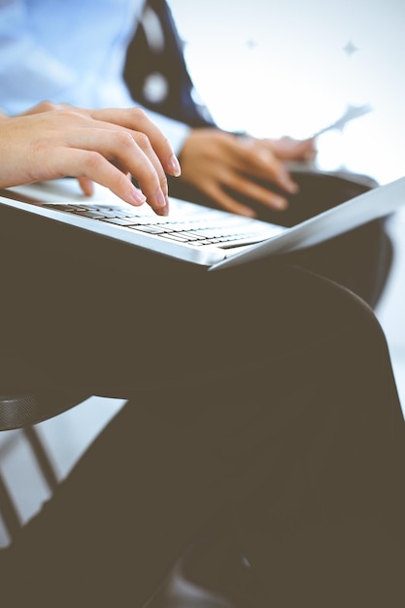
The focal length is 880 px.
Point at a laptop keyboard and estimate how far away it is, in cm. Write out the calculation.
Position in the image: (179, 226)
Edges: (43, 205), (278, 228)
Apparent size = √((278 - 43)² + (228 - 205)²) = 236 px
True size ≈ 20.5 cm
Distance = focal length · true size / apparent size = 880 · 20.5 / 236 = 76.4 cm
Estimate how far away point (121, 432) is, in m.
0.914
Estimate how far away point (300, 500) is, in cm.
70.7
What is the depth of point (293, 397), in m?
0.717
